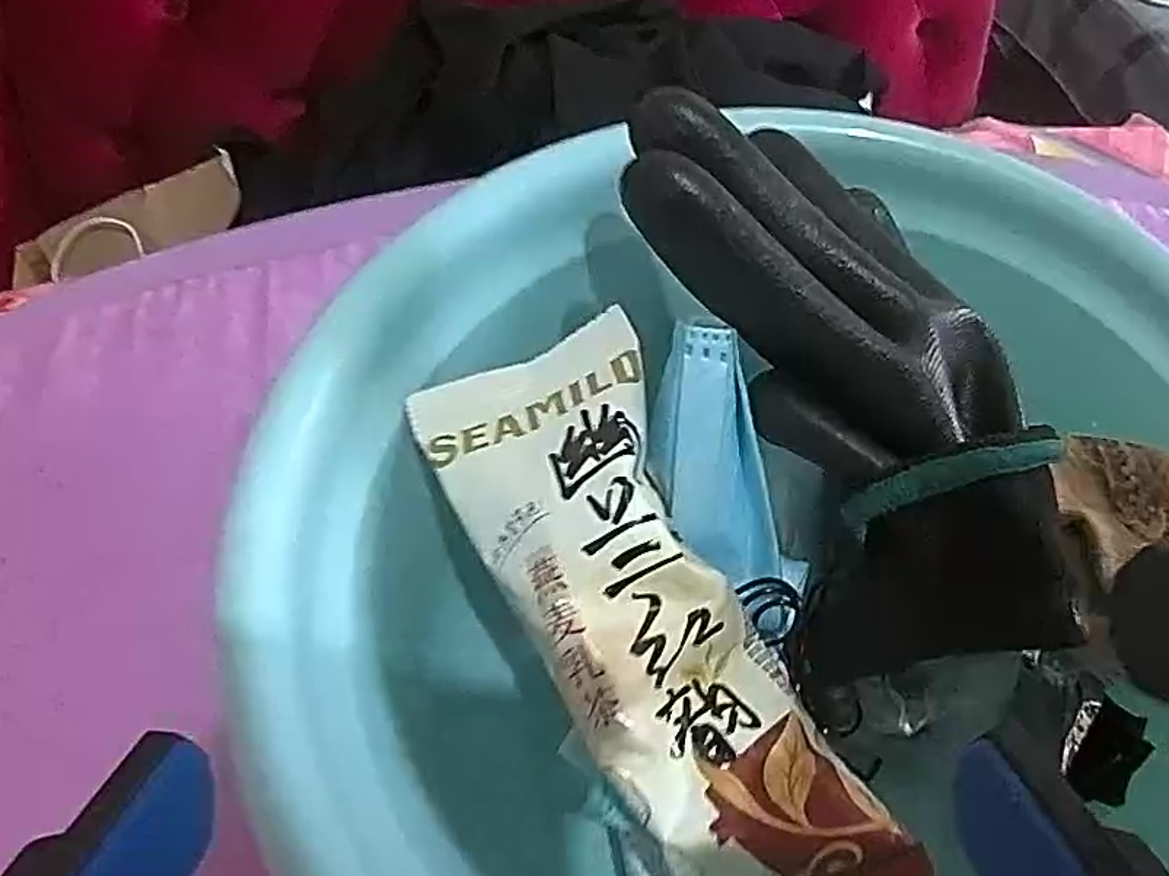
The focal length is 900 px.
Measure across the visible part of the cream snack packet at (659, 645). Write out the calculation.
True size: about 4.3 cm
Endpoints: (563, 699), (738, 602)
Size in pixels = sqrt((738 - 563)^2 + (699 - 602)^2) = 200 px
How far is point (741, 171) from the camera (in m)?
0.184
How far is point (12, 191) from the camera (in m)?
0.733
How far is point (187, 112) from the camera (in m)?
0.788
